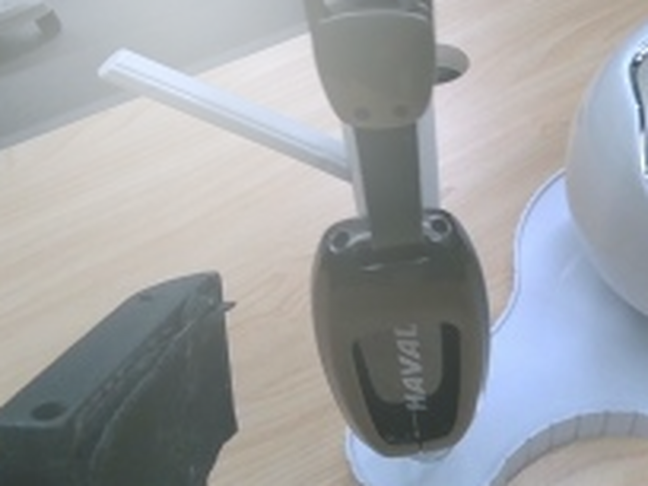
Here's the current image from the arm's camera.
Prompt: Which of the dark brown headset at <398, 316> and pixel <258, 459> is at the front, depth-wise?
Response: dark brown headset at <398, 316>

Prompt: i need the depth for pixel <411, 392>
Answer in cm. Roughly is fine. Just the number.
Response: 17

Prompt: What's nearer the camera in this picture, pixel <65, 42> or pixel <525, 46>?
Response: pixel <525, 46>

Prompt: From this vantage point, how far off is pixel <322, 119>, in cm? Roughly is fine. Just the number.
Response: 40

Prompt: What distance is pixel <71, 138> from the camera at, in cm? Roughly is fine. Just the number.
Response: 42

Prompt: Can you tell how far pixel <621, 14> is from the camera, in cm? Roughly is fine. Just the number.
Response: 45

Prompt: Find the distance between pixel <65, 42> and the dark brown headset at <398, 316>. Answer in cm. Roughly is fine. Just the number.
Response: 179

